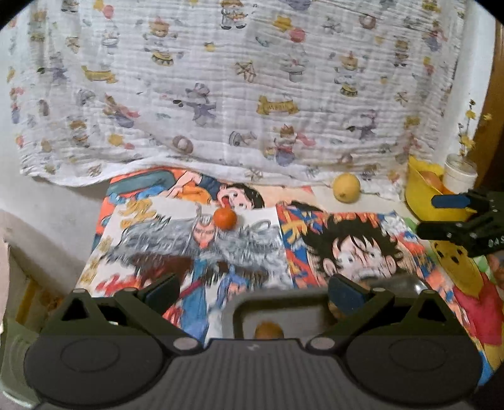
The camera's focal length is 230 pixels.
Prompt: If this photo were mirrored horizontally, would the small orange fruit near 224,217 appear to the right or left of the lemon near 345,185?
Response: right

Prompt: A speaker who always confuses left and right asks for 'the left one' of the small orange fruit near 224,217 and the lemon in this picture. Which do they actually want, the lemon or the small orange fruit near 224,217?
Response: the lemon

